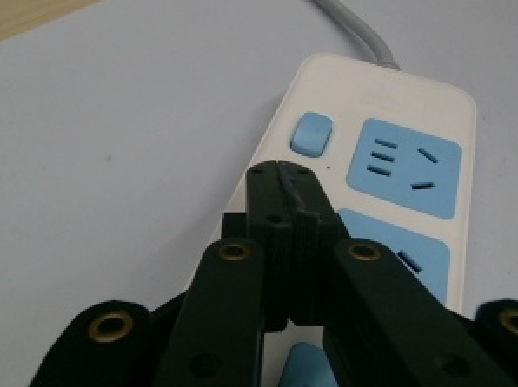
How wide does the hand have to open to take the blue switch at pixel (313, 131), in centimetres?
I'd say 1.1 cm.

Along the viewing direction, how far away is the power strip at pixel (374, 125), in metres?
That's 0.138 m.

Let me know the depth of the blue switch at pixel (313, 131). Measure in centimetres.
13.4 cm from the camera.

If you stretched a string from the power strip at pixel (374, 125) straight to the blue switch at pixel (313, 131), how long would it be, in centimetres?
The distance is about 2.4 cm.

